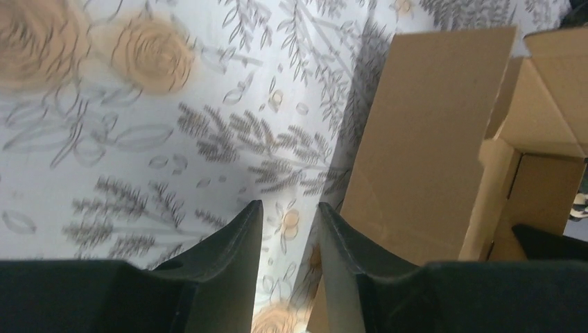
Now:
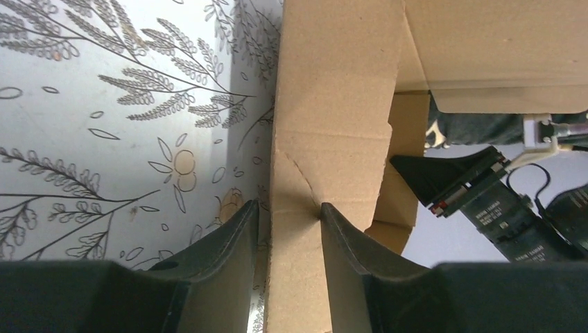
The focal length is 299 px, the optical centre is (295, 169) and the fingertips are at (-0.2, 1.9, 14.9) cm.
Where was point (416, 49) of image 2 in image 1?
[559, 111]
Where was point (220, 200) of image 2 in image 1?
[314, 246]
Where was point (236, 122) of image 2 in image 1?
[336, 189]
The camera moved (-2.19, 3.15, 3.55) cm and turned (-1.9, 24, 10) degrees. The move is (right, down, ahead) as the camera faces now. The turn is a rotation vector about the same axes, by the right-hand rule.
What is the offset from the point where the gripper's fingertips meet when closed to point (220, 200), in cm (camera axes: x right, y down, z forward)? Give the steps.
Match in image 1: (314, 246)
Lens distortion: small
Corrected for the turn = (314, 246) rotated by (1.9, -24, -10) degrees = (198, 246)
Parallax in y = 246 - 200 = 46 px
Pixels from centre = 246 - 169 = 77 px
Depth = (focal length * move down - pixels from centre * move ahead) / parallax = (299 * 3.15 - 77 * 3.55) / 46 = (941.85 - 273.35) / 46 = 668.5 / 46 = 14.5 cm
Right of the camera = (x - centre x) * depth / focal length = (220 - 295) * 14.5 / 299 = -3.6 cm
Down from the camera = (y - centre y) * depth / focal length = (200 - 169) * 14.5 / 299 = 1.5 cm
From the fingertips = (right, down, depth) - fingertips = (-3.6, 1.5, 14.5) - (-0.2, 1.9, 14.9) = (-3.4, -0.4, -0.4) cm
Would closing now pinch that exact spot? maybe
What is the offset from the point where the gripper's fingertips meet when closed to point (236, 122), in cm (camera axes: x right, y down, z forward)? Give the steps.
Match in image 1: (336, 189)
Lens distortion: small
Corrected for the turn = (336, 189) rotated by (1.9, -24, -10) degrees = (211, 183)
Parallax in y = 183 - 122 = 61 px
Pixels from centre = 183 - 169 = 14 px
Depth = (focal length * move down - pixels from centre * move ahead) / parallax = (299 * 3.15 - 14 * 3.55) / 61 = (941.85 - 49.7) / 61 = 892.15 / 61 = 14.6 cm
Right of the camera = (x - centre x) * depth / focal length = (236 - 295) * 14.6 / 299 = -2.9 cm
Down from the camera = (y - centre y) * depth / focal length = (122 - 169) * 14.6 / 299 = -2.3 cm
From the fingertips = (right, down, depth) - fingertips = (-2.9, -2.3, 14.6) - (-0.2, 1.9, 14.9) = (-2.7, -4.2, -0.3) cm
Would closing now pinch that exact spot? no
